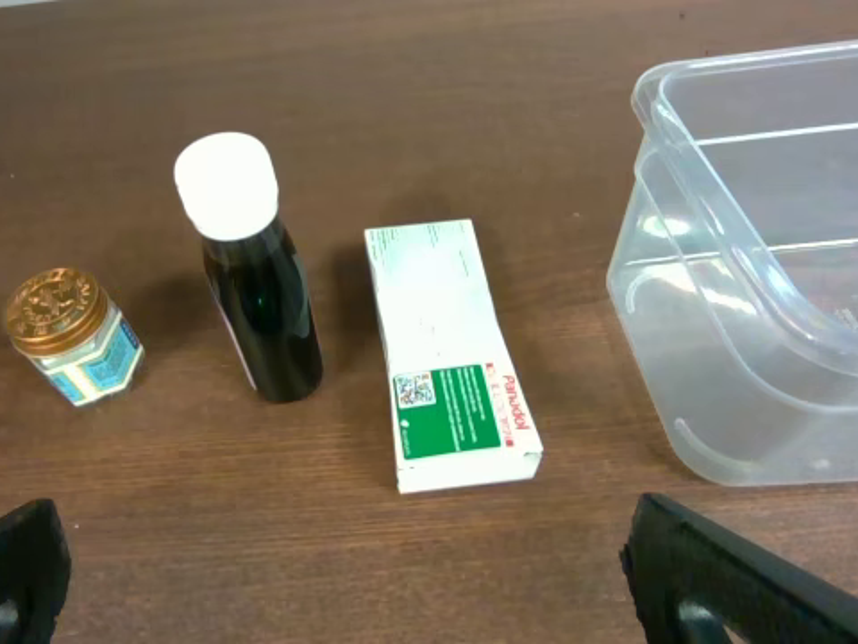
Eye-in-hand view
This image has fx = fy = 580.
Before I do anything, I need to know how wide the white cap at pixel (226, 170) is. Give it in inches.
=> Roughly 1.1 in.
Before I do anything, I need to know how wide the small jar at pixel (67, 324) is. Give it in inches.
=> Roughly 1.5 in.
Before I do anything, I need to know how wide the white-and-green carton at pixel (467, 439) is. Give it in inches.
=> Roughly 1.8 in.
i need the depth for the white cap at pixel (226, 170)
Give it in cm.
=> Roughly 17.5 cm.
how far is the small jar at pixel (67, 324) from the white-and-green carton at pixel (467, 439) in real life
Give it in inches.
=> Roughly 6.2 in.
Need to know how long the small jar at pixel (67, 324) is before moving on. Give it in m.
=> Roughly 0.059 m.
